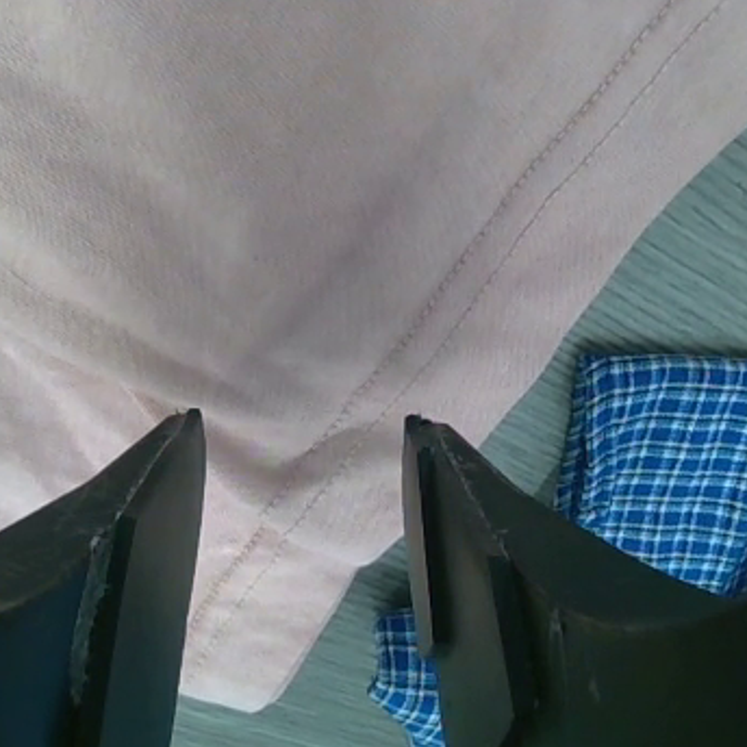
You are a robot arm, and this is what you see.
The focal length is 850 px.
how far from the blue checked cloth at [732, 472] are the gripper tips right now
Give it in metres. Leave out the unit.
0.107
